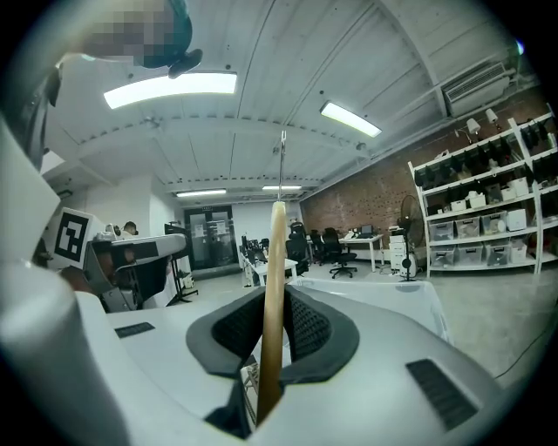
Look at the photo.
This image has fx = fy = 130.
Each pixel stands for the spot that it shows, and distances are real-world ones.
Q: distance the spot at pixel (x=289, y=126) and the spot at pixel (x=262, y=237)
A: 4.19 m
Q: Which one is closer up, the spot at pixel (x=262, y=237) or the spot at pixel (x=292, y=175)?
A: the spot at pixel (x=292, y=175)
Q: Depth to the spot at pixel (x=238, y=241), please.
A: 5.04 m
Q: Tell me if the spot at pixel (x=198, y=250) is farther away than the spot at pixel (x=360, y=153). Write 1 for yes and 0 for no.
A: 1
Q: What's the length of the vector from the spot at pixel (x=292, y=175) to the spot at pixel (x=300, y=150)?
A: 1.26 m
Q: How far is the spot at pixel (x=289, y=126) from where the picture was taken?
A: 1.87 m
Q: How far would I have to move to get from the spot at pixel (x=198, y=250) to the spot at pixel (x=360, y=153) in a straight line?
A: 5.97 m
